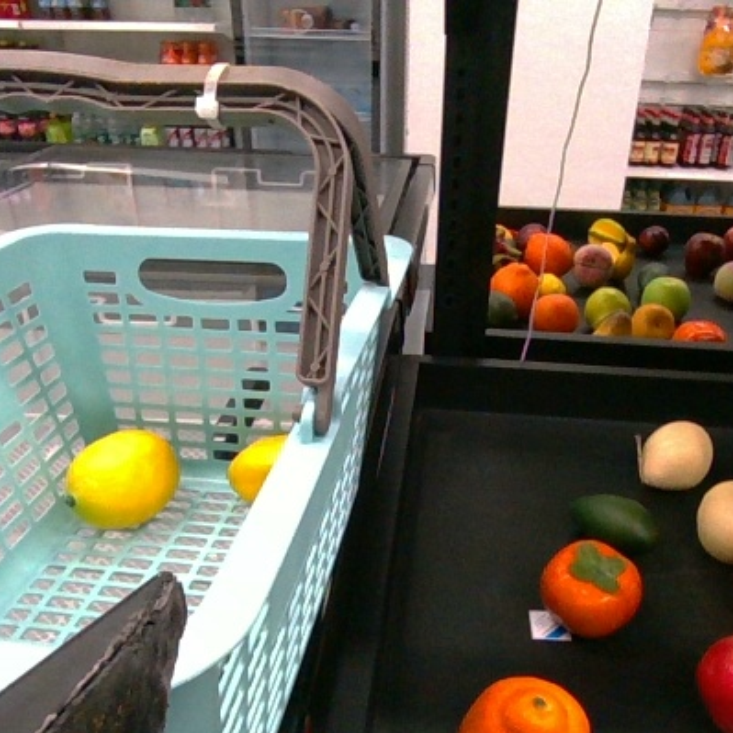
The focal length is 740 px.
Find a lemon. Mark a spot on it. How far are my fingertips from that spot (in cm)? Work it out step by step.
Where the fingertips would meet: pixel (472, 603), depth ≈ 10.2 cm
Lemon: pixel (120, 478), depth ≈ 49.1 cm
Forward = object depth − fingertip depth = 49.1 − 10.2 = 38.9 cm
Right of the fingertips ≈ -20.3 cm
Down from the fingertips ≈ -0.1 cm
Total distance = √(forward² + right² + down²) = √(38.9² + (-20.3)² + (-0.1)²) = 43.9 cm
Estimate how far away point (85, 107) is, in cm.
27.1
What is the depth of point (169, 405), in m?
0.551
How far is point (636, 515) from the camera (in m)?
0.727
